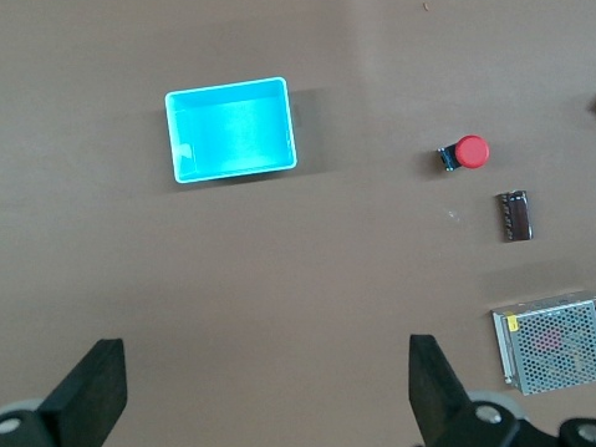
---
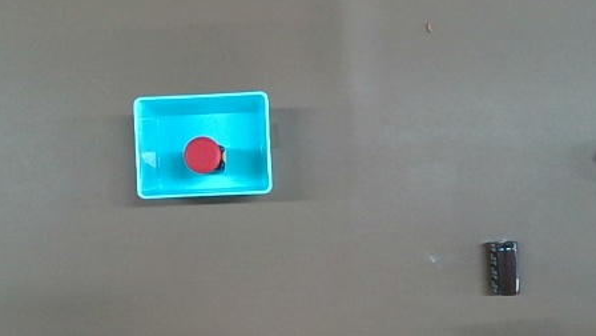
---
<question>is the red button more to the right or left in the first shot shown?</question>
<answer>Right.</answer>
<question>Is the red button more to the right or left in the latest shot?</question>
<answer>Left.</answer>
